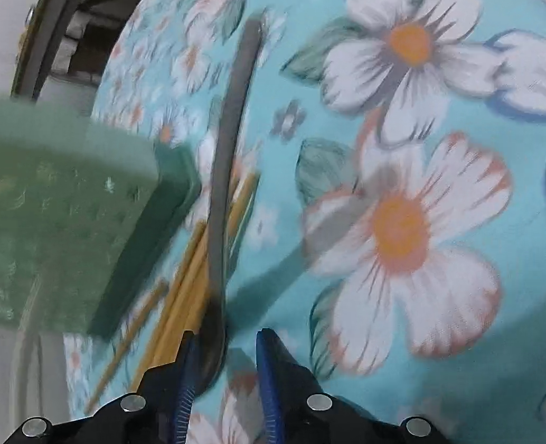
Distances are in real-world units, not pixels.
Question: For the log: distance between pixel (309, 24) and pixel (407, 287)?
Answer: 11.4 cm

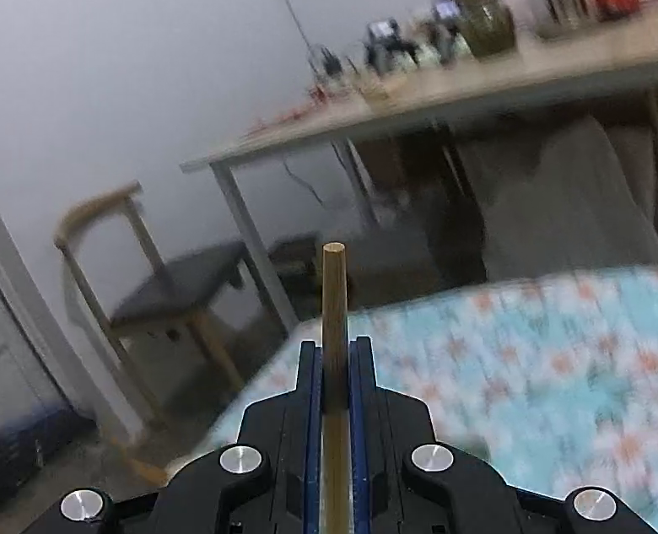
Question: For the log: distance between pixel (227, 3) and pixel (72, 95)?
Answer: 89.4 cm

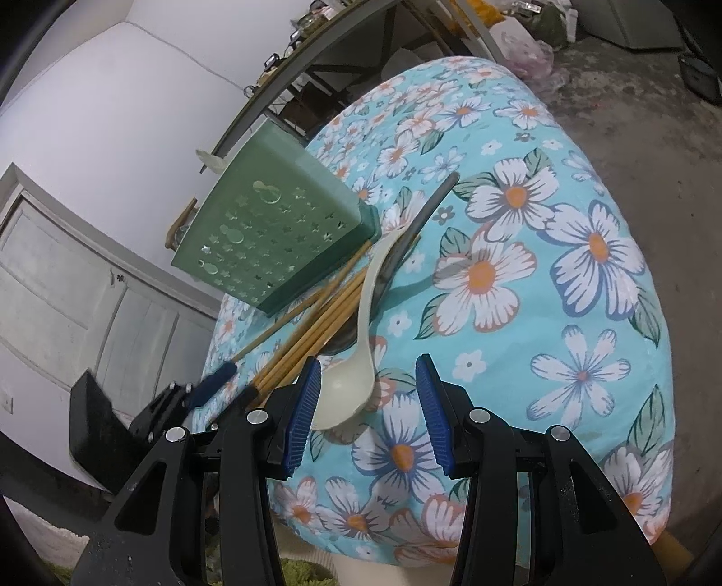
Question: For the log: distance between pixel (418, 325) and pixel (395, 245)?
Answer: 6.0 cm

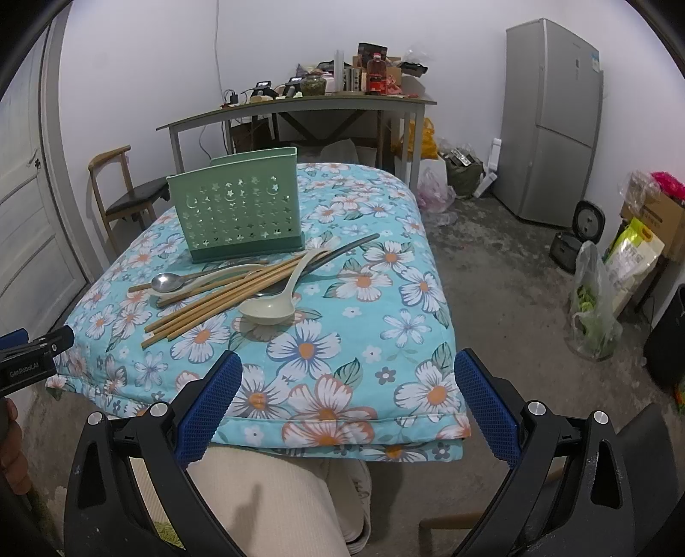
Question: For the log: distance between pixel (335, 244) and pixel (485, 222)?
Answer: 158.6 cm

